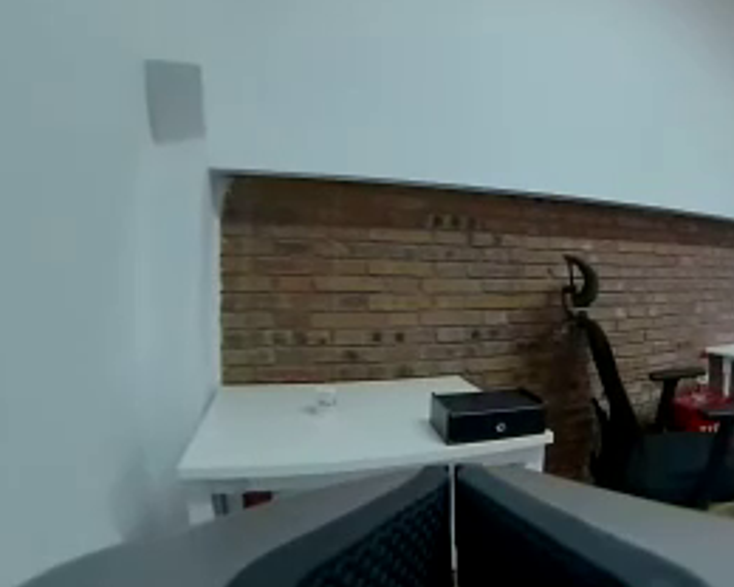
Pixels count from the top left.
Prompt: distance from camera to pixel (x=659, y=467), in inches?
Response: It's roughly 46.7 inches from the lens.

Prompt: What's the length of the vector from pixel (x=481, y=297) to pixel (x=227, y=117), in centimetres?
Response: Roughly 104.8 centimetres in a straight line.

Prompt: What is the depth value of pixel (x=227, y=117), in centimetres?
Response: 119.6 centimetres, roughly.

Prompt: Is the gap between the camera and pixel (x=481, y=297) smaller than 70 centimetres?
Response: no

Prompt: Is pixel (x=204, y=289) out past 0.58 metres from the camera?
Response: yes

